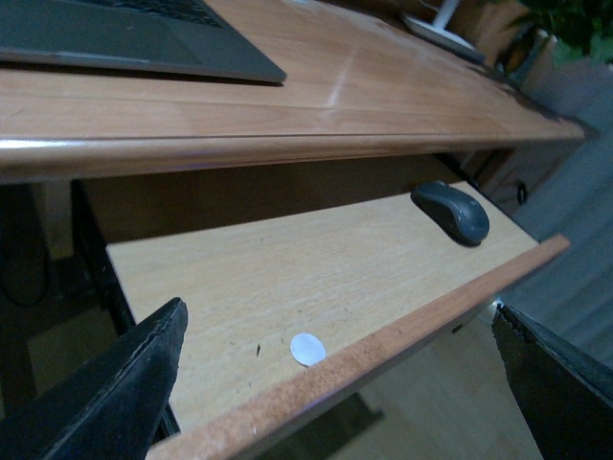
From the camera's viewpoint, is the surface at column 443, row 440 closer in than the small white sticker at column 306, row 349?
no
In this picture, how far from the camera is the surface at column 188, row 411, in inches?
That's 7.5 inches.
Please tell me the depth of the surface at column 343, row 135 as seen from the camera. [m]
Around 0.324 meters.
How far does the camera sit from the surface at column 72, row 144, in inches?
It's roughly 7.6 inches from the lens.
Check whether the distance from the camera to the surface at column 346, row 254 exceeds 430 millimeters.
no
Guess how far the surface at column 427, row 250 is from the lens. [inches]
Approximately 15.3 inches.
